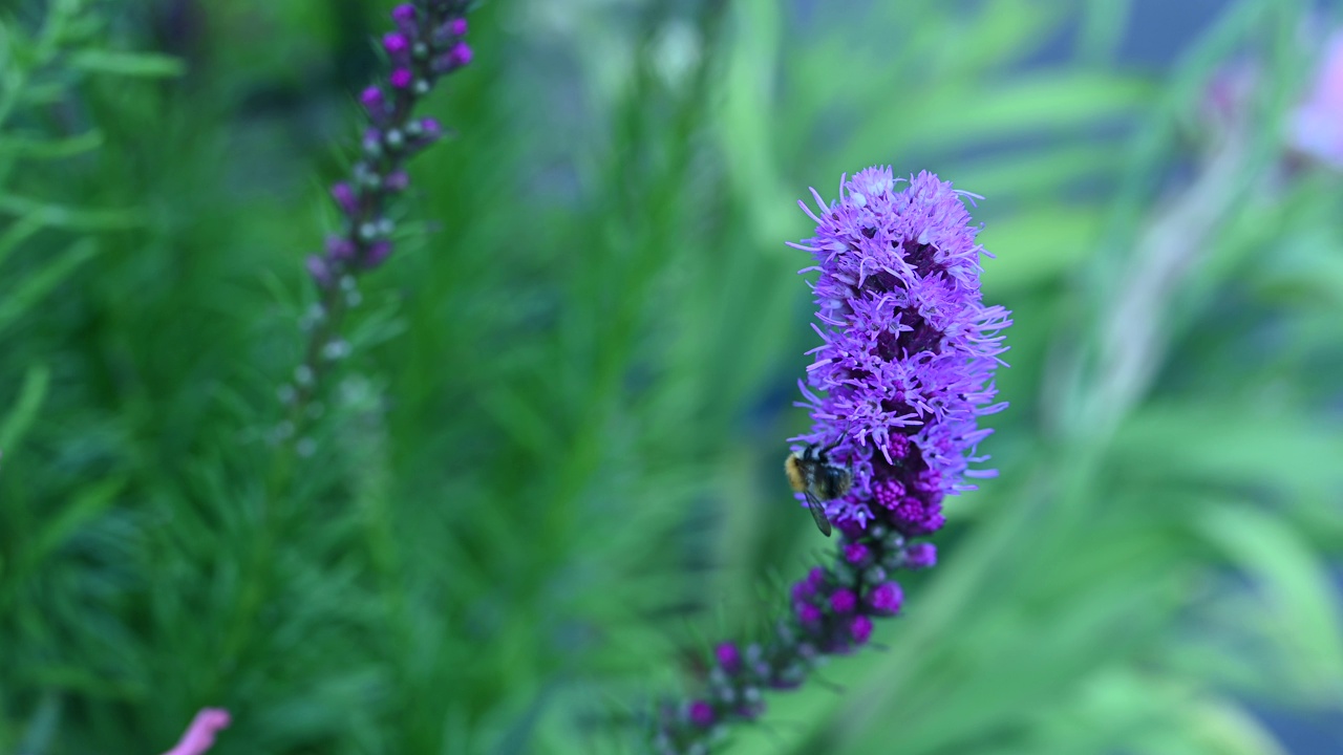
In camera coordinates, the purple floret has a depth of 274 millimeters.
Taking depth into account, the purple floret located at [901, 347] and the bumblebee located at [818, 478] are 31 millimeters apart.
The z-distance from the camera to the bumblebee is 289 millimeters.
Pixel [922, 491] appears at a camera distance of 284 millimeters.
